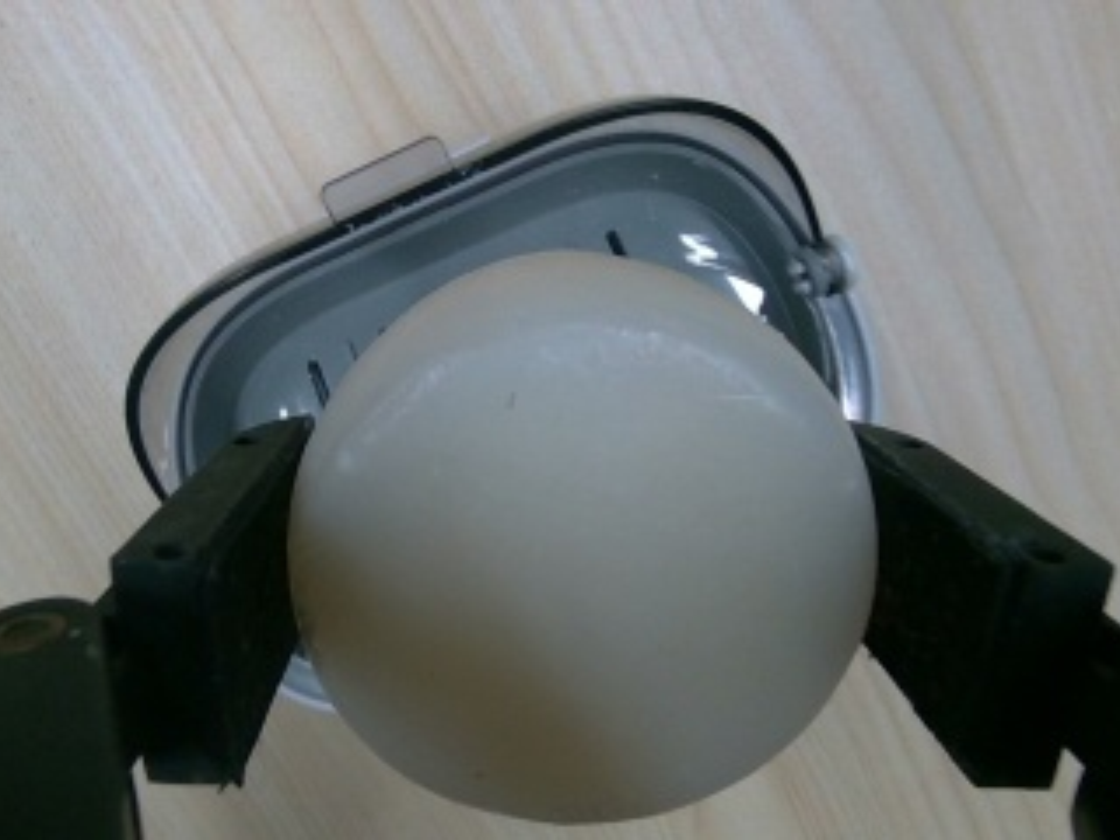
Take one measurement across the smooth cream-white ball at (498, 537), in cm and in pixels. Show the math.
Real span ≈ 6.3 cm
Edges: (292, 537), (873, 537)
Apparent span = 873 − 292 = 581 px
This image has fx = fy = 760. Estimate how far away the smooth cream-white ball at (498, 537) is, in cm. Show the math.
Distance = focal length × real span ÷ apparent span = 760 × 6.3 ÷ 581 = 8.2 cm
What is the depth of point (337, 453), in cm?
7.8
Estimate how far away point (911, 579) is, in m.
0.081
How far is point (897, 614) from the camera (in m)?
0.083
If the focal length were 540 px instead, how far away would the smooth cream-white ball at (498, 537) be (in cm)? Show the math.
Distance = focal length × real span ÷ apparent span = 540 × 6.3 ÷ 581 = 5.9 cm
